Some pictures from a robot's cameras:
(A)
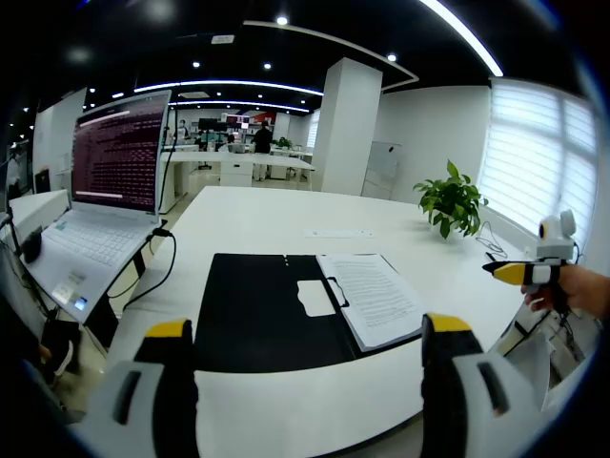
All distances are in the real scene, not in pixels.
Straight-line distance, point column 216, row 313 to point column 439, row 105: 3600 millimeters.
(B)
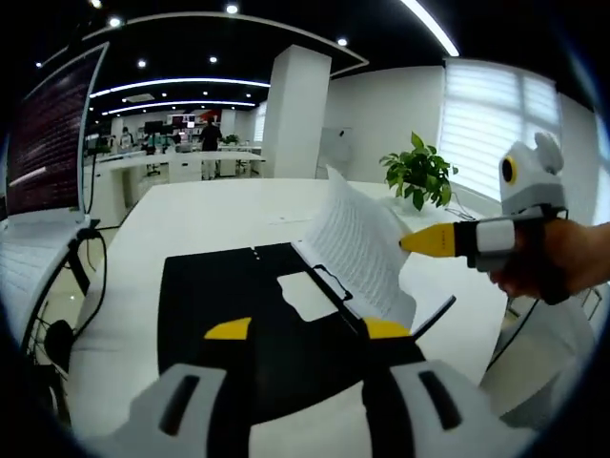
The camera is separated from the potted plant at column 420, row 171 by 799 millimeters.
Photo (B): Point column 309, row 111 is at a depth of 2649 millimeters.
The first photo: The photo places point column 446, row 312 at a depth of 378 millimeters.
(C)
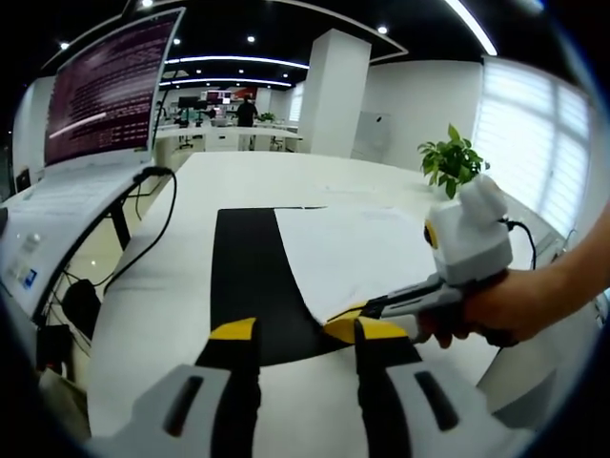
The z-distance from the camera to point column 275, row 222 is 375 millimeters.
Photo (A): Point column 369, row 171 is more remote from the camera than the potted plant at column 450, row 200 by 2992 millimeters.
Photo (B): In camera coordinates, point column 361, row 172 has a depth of 3172 millimeters.
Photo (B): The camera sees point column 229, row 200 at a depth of 663 millimeters.
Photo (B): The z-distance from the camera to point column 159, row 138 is 3766 millimeters.
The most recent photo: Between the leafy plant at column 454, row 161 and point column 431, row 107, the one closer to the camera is the leafy plant at column 454, row 161.
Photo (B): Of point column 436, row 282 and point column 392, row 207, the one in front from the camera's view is point column 436, row 282.
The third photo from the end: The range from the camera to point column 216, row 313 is 312 millimeters.
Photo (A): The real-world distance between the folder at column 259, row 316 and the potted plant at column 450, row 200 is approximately 933 millimeters.
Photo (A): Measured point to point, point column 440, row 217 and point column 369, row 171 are 3216 millimeters apart.
